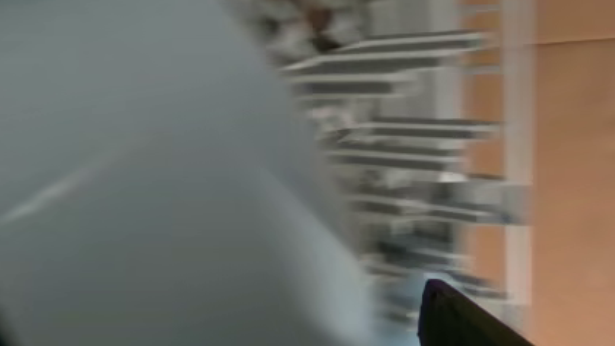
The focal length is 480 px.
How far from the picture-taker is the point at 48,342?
2.73 inches

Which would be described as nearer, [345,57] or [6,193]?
[6,193]

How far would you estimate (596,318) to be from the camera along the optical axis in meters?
0.537

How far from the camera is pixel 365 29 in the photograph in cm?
28.9

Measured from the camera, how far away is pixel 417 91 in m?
0.315

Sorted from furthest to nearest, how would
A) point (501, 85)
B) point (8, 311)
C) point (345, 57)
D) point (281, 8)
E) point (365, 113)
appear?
point (501, 85)
point (365, 113)
point (345, 57)
point (281, 8)
point (8, 311)

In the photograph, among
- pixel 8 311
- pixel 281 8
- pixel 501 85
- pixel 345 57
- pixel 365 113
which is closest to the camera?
pixel 8 311

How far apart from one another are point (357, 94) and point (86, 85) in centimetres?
20.9

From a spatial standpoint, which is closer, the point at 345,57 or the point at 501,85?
the point at 345,57

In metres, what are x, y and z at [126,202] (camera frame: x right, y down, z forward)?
(-0.033, 0.005, 0.084)

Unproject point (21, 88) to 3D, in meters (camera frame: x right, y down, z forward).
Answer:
(-0.052, -0.015, 0.080)

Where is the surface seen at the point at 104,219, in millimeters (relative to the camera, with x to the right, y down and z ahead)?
(-36, 8, 81)

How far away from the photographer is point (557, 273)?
541 millimetres

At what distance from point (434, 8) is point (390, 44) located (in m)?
0.041

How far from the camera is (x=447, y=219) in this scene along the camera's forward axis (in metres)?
0.337

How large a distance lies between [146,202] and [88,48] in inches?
1.34

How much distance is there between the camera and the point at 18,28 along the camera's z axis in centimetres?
8.5

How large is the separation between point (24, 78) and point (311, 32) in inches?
7.29

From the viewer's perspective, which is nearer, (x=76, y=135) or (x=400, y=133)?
(x=76, y=135)

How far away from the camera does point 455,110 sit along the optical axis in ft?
1.044

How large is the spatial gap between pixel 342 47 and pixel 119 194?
20.9 cm

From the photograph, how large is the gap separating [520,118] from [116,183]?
0.490m

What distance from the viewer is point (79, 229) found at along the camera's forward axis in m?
0.078
